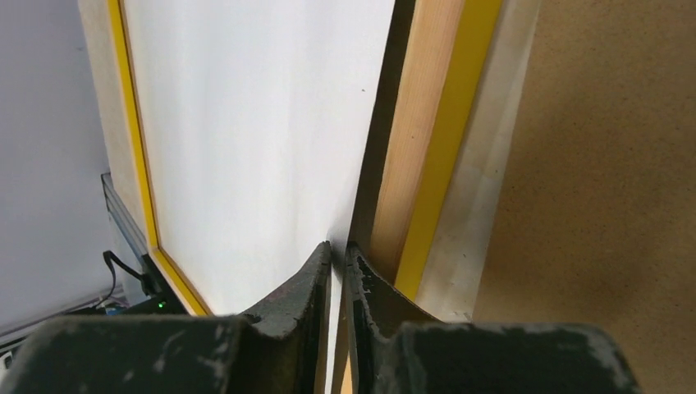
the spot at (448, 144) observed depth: 0.109 m.
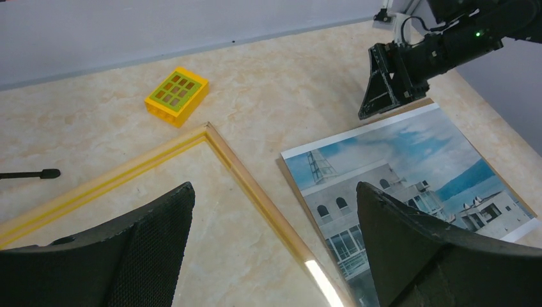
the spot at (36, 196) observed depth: 0.379 m.
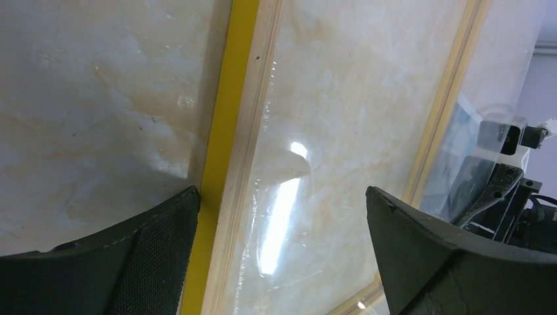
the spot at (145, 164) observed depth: 0.128 m.
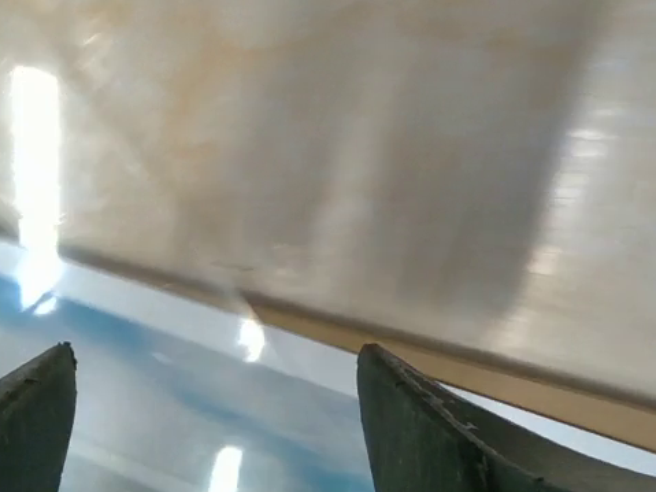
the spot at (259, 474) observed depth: 0.199 m.
